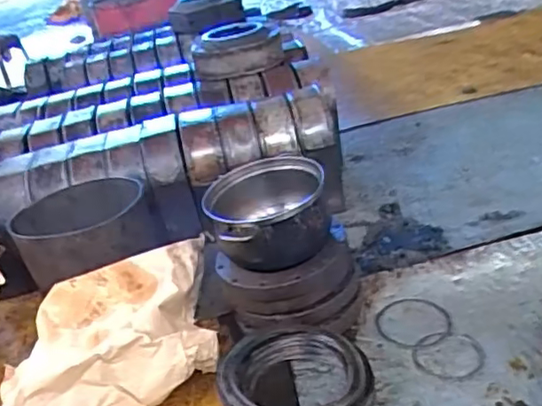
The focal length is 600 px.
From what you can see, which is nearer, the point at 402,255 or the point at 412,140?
the point at 402,255

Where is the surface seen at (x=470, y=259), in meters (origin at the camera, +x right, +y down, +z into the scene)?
(0.390, 0.110, 1.189)

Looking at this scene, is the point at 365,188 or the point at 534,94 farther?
the point at 534,94

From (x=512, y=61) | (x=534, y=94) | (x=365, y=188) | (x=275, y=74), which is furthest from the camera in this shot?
(x=512, y=61)

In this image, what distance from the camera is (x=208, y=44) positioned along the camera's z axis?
184.6 cm

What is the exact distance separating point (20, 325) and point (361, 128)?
1192mm

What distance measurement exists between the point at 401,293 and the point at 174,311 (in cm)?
42.1

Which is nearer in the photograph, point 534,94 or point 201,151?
point 201,151

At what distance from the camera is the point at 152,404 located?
97.5cm

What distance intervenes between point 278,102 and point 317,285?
0.62 meters

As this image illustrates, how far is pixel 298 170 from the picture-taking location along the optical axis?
44.42 inches

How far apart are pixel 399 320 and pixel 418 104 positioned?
48.42 inches

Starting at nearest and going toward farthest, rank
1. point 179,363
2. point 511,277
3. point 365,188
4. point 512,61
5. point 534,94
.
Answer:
point 179,363
point 511,277
point 365,188
point 534,94
point 512,61

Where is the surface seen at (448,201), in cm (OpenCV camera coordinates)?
(43.4, -0.3, 149.0)

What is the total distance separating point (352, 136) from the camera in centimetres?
194.1

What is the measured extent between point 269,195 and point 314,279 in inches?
8.84

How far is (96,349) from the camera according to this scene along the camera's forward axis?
3.055 ft

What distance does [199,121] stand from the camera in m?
1.49

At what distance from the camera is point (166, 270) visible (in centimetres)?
107.5

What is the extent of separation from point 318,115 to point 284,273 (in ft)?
1.84

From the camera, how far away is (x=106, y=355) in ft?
3.06

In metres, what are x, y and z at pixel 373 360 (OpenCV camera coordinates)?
(0.171, 0.261, 1.009)

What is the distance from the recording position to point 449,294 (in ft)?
3.70
